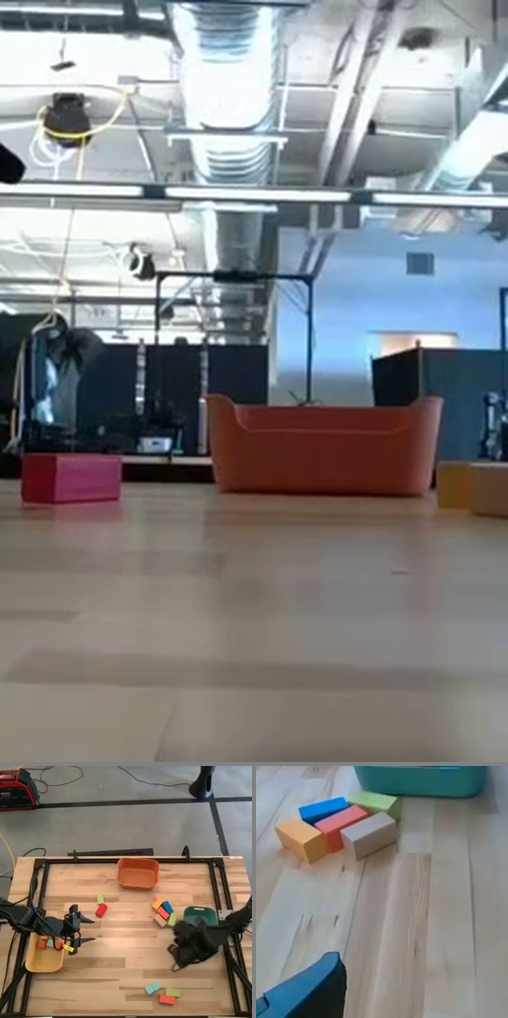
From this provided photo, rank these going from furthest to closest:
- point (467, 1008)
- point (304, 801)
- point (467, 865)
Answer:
point (304, 801) → point (467, 865) → point (467, 1008)

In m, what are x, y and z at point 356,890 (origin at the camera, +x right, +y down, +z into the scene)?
(-0.027, -0.001, 0.384)

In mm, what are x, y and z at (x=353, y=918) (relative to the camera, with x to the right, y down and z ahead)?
(-29, 28, 357)

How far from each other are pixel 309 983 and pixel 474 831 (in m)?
0.39

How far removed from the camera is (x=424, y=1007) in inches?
10.95

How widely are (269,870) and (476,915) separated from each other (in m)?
0.25

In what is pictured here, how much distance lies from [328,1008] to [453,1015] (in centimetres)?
21.0

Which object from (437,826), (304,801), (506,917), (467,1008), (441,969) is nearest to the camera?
(467,1008)

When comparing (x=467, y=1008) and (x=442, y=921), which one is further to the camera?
(x=442, y=921)

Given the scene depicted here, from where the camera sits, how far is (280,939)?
0.35 metres

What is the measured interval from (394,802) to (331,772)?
19.0cm

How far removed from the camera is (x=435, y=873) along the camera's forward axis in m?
0.39

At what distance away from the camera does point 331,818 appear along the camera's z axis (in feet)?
1.42

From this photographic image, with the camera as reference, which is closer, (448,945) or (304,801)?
(448,945)

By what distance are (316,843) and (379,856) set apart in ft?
0.25

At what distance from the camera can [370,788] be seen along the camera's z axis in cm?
50.8

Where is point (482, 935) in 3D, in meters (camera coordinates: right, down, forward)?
(0.097, 0.042, 0.323)

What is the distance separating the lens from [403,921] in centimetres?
34.6

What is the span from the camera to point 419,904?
0.36m

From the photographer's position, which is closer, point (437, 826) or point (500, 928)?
point (500, 928)

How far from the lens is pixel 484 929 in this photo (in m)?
0.33

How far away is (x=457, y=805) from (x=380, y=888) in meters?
0.19

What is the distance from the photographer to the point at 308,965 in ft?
1.06
